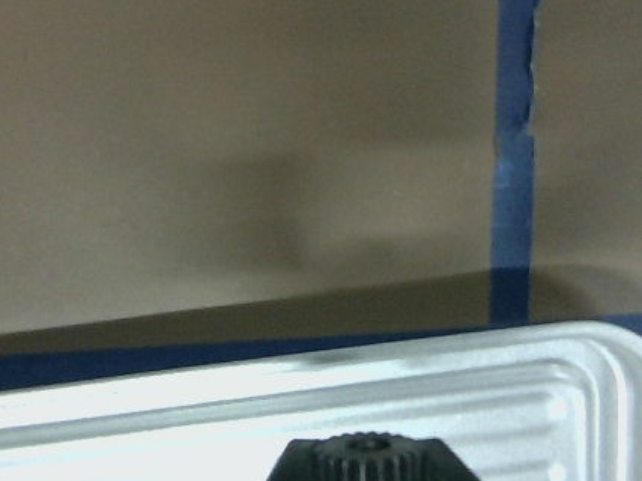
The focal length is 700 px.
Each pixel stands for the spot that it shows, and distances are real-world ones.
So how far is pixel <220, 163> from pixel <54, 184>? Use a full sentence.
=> Measured in 3D, the distance from pixel <220, 163> to pixel <54, 184> is 0.038 meters.
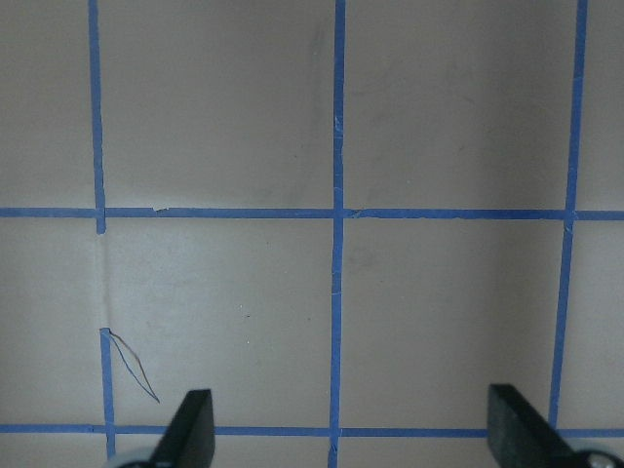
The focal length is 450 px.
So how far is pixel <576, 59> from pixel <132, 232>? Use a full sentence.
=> Measured in 3D, the distance from pixel <576, 59> to pixel <132, 232> is 0.481 meters.
